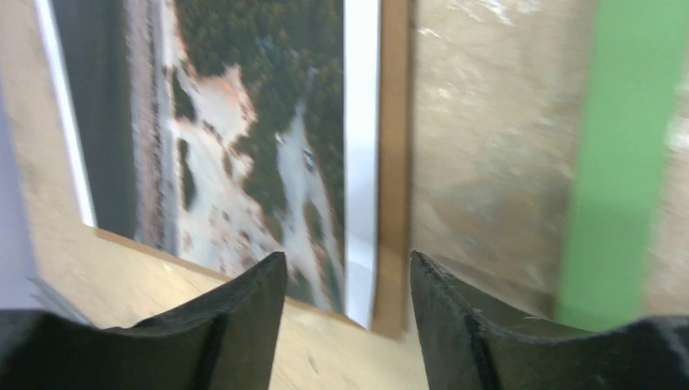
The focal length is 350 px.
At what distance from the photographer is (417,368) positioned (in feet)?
0.578

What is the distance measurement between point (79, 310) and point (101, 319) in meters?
0.056

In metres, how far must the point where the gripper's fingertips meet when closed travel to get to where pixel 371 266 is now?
0.024

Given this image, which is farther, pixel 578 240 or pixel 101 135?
pixel 101 135

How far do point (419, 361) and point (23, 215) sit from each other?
0.515 metres

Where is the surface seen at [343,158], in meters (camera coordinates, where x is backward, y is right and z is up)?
(-0.163, -0.004, 0.019)

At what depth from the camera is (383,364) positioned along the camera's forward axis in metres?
0.187

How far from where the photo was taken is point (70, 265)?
0.387m

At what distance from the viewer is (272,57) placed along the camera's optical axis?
0.171 meters

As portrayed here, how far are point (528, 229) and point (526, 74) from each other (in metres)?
0.056

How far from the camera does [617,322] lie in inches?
4.28

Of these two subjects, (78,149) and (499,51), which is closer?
(499,51)

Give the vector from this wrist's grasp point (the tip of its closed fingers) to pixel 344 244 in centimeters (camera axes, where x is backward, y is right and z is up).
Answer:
(-2.6, -0.1, 0.4)

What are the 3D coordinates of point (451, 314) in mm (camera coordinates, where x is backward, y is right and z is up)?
(-87, 25, -28)

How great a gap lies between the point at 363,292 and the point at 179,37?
178 mm

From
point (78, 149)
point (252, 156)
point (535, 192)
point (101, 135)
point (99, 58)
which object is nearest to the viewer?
point (535, 192)

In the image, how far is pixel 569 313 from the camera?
0.378 feet

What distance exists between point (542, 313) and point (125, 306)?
36.0cm

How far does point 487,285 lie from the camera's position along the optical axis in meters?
0.147

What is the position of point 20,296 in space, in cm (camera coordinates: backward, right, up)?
(-46.9, -44.4, -13.0)

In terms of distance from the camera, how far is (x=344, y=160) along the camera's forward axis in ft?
0.534

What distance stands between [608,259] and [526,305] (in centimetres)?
4.3

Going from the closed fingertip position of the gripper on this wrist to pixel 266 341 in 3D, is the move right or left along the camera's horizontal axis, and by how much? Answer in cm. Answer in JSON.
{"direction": "left", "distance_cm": 2.6}

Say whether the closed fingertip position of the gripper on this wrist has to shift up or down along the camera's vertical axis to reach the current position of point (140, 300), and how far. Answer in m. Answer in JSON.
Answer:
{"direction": "down", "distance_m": 0.065}

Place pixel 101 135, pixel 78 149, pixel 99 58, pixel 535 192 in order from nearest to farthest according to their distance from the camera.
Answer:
pixel 535 192 → pixel 99 58 → pixel 101 135 → pixel 78 149

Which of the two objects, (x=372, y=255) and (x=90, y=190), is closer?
(x=372, y=255)

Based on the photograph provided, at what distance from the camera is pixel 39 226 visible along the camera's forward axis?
0.408 metres
